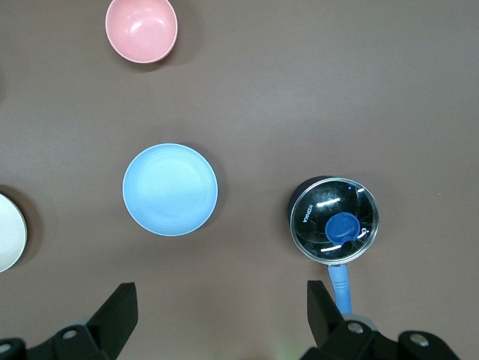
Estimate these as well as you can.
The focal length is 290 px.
Say the pink plate located at 142,26 is blown rightward. Does it drift toward the middle or the edge of the image? Answer: The middle.
Should someone behind the camera, looking the same way, grab the pink plate located at 142,26 with their left or right hand to avoid reaching across their body? Answer: Left.
